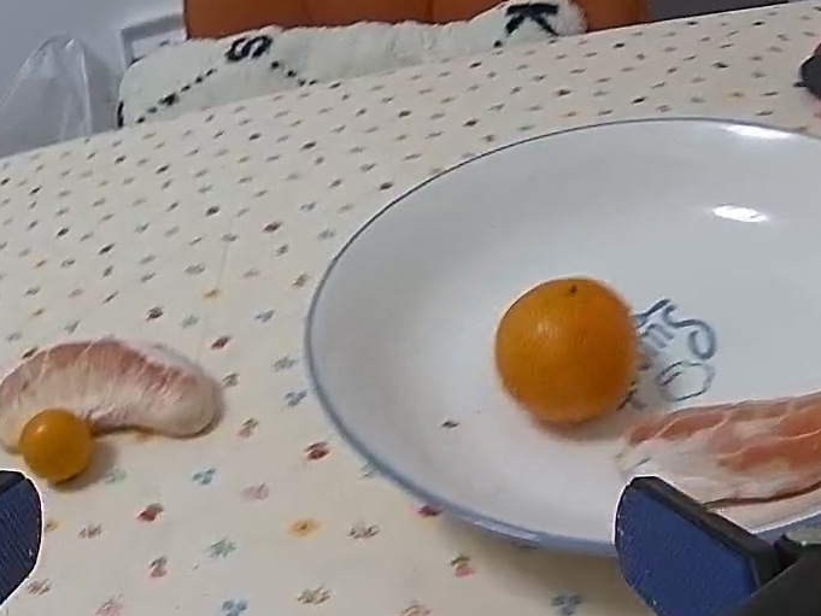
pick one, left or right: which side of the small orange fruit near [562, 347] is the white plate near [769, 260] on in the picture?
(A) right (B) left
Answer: (A)
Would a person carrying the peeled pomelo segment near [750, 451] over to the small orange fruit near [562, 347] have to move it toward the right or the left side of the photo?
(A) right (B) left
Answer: (B)
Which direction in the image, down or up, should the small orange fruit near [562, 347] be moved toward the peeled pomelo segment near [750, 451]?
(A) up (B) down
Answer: (B)
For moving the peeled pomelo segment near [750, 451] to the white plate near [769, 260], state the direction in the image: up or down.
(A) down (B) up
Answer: (B)
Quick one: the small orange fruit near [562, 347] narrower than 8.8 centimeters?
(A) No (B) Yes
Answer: (B)
